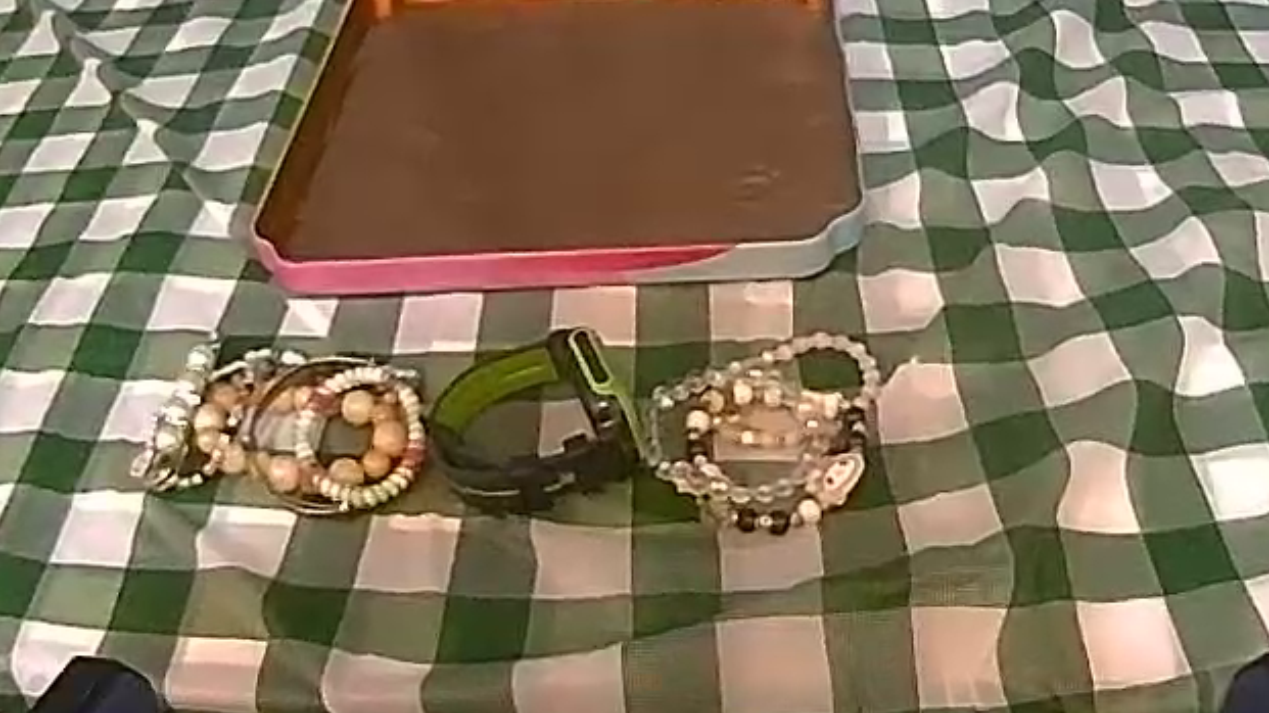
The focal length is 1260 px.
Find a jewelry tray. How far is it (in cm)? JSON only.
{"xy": [507, 121], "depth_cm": 57.6}
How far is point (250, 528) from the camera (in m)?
0.405
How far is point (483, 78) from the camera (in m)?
0.602
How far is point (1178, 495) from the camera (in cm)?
39.8
